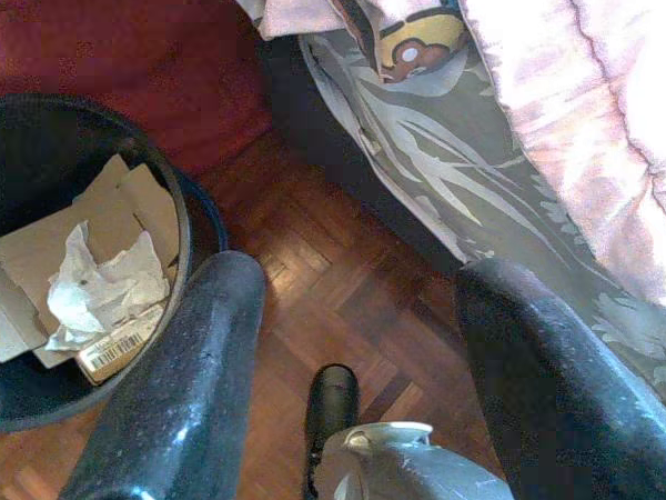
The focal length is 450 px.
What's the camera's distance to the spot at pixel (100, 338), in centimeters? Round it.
Around 49 centimeters
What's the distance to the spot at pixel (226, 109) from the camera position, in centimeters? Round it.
Around 62 centimeters
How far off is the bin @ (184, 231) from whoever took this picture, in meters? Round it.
Around 0.39 meters
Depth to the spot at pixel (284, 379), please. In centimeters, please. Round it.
Around 65 centimeters
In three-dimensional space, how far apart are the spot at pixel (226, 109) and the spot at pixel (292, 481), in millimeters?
Around 524 millimeters
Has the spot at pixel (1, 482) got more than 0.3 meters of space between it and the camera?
Yes
